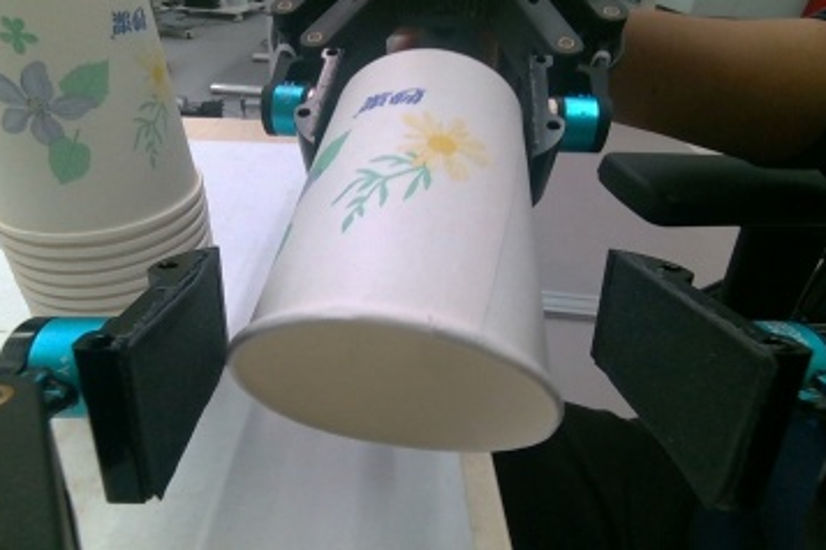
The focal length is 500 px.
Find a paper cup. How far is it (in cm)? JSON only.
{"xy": [387, 347], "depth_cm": 8.7}
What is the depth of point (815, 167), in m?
0.32
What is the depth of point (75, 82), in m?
0.14
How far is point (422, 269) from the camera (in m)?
0.09
